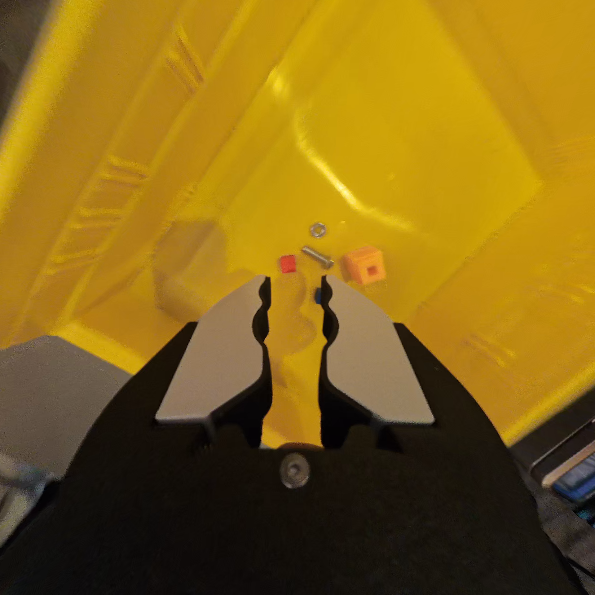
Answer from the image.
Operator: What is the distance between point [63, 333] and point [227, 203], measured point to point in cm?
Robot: 12.1cm
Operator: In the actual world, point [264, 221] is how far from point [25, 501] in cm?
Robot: 51.6cm
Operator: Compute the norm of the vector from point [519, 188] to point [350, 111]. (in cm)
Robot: 13.2cm
